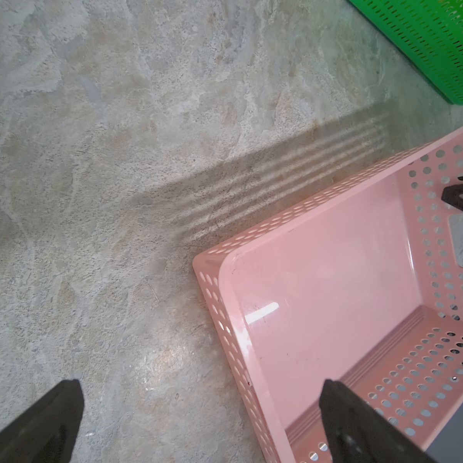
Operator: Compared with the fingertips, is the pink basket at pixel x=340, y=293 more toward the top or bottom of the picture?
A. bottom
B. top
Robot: B. top
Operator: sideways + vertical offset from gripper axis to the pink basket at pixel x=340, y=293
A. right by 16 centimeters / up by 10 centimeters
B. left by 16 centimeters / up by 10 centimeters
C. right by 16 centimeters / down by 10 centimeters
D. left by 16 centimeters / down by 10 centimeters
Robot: C. right by 16 centimeters / down by 10 centimeters
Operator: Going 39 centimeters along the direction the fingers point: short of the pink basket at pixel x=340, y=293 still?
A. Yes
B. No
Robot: B. No
